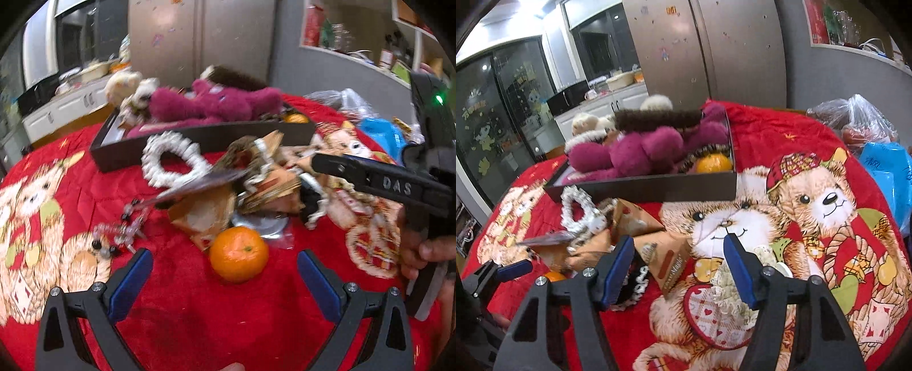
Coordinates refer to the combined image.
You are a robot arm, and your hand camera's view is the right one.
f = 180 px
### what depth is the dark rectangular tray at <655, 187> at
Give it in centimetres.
19.2 centimetres

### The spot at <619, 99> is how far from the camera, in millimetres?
1414 millimetres

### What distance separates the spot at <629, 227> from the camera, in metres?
0.162 metres

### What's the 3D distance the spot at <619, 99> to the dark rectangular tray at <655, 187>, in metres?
1.584 metres

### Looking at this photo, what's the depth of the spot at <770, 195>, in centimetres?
17.8 centimetres

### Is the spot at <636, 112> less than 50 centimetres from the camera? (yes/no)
yes

